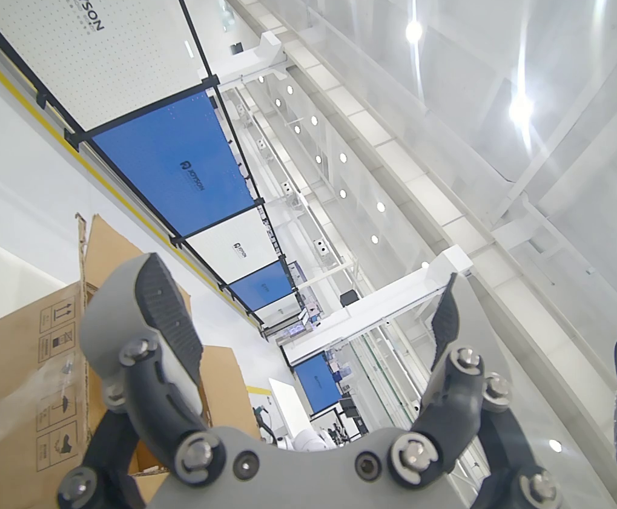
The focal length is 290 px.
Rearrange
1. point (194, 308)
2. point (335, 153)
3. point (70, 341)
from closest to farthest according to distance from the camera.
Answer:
point (70, 341) → point (194, 308) → point (335, 153)

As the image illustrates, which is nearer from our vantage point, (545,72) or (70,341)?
(70,341)

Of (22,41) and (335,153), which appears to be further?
(335,153)

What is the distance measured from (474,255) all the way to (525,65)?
4.241 m

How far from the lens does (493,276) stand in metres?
7.100

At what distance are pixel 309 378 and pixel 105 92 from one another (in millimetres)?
7393

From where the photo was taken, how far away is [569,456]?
6.453 metres

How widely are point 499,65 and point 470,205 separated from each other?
346.9 centimetres

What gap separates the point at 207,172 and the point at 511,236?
698.6cm

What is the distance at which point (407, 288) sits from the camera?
7873mm

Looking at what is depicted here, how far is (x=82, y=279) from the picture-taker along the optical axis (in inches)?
14.19

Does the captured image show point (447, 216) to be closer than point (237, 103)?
Yes

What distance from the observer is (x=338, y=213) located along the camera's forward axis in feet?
35.081

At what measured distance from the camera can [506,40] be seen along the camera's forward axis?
15.163 ft

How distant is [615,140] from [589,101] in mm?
712

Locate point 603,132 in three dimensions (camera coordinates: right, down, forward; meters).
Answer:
(4.508, -1.874, 4.096)

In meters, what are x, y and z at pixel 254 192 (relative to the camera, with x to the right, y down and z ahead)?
(-0.621, -0.727, 3.373)

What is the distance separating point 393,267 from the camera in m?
9.881

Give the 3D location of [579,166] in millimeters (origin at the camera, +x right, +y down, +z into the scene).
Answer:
(4673, -1523, 4741)

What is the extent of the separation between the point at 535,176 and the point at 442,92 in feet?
8.971

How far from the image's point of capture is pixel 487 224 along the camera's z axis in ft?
24.268

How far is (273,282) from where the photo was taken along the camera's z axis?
17.001ft

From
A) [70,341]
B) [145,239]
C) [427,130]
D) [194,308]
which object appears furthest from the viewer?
[427,130]
